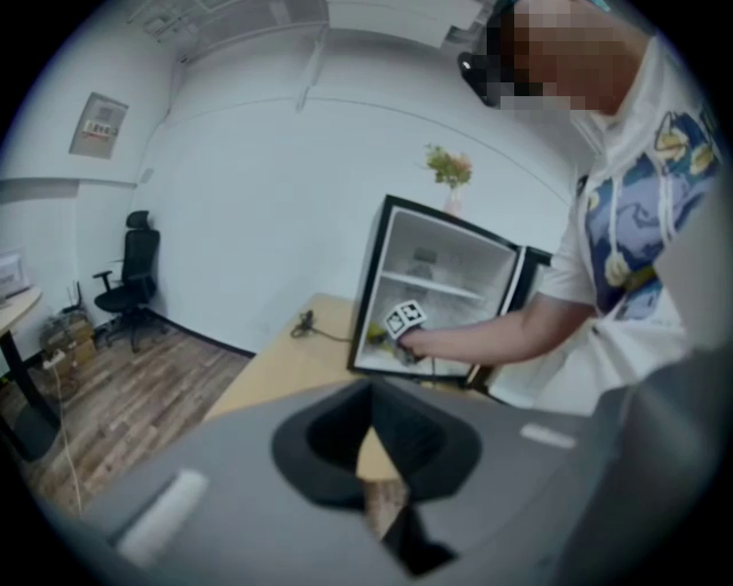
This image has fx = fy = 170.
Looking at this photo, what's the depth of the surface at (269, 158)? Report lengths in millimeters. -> 931
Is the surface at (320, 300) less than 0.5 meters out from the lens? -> no
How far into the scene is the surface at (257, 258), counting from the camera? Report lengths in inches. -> 43.2
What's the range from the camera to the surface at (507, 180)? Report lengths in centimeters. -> 99.5
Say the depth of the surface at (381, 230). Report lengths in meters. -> 0.366
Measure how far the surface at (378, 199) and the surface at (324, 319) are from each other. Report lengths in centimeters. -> 81.1
